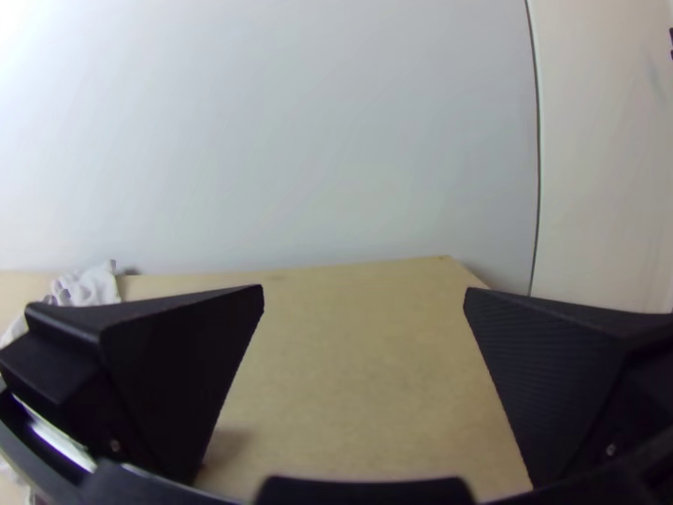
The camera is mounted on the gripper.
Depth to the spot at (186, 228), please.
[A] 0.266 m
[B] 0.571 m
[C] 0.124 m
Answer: B
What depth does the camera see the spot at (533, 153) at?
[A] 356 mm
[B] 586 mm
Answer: B
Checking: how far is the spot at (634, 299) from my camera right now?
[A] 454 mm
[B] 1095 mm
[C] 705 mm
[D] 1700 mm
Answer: A
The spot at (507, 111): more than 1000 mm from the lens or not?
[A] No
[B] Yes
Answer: A
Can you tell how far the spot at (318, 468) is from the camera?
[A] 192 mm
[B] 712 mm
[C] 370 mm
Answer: A
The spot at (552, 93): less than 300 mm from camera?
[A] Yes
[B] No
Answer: B
